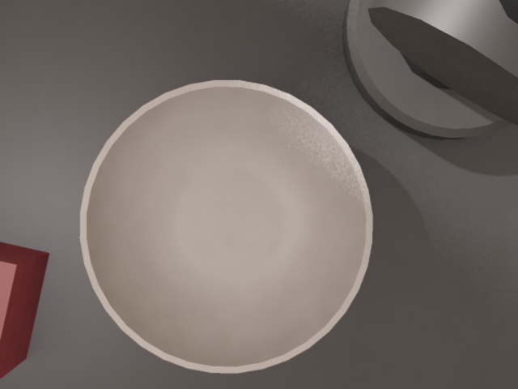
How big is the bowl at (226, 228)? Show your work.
Physical span ≈ 13.3 cm
Edges: (226, 80), (226, 372)
Span in the image = 372 − 80 = 292 px
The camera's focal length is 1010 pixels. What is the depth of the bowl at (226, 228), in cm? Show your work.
Depth = focal length × physical span ÷ span in the image = 1010 × 13.3 ÷ 292 = 46.0 cm
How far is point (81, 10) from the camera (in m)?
0.50
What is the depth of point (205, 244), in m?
0.50
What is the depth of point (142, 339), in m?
0.46
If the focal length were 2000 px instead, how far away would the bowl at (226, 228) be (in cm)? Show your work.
Depth = focal length × physical span ÷ span in the image = 2000 × 13.3 ÷ 292 = 91.1 cm
